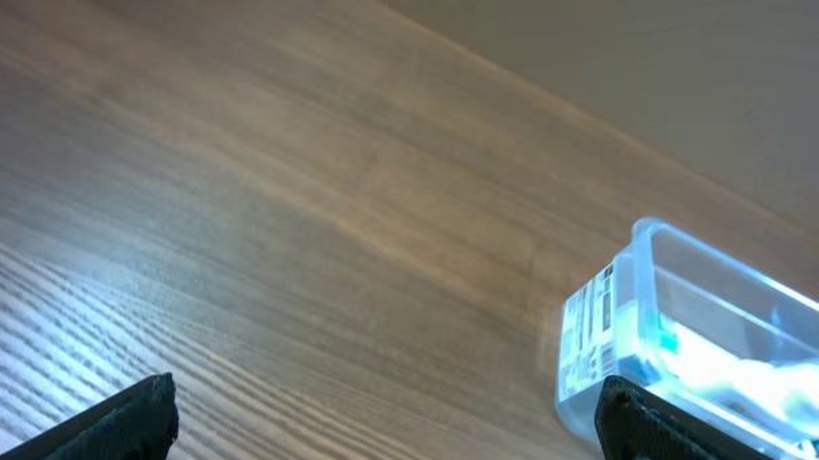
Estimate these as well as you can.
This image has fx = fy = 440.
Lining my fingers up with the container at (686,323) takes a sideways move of 234 millimeters to the right.
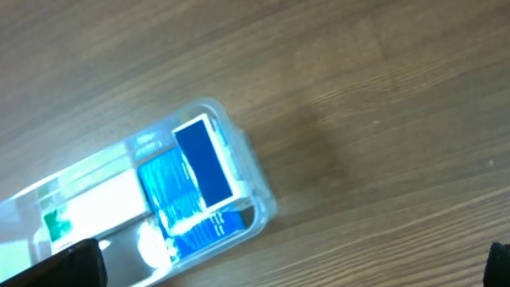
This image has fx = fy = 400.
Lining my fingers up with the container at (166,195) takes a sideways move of 148 millimeters to the left.
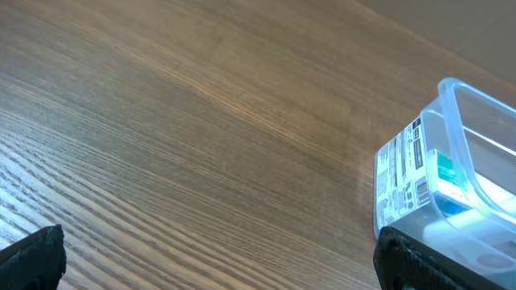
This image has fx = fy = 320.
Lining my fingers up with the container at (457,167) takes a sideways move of 149 millimeters to the right.
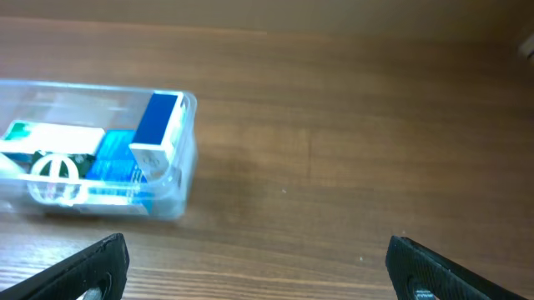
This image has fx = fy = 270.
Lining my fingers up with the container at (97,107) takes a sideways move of 239 millimeters to the left.
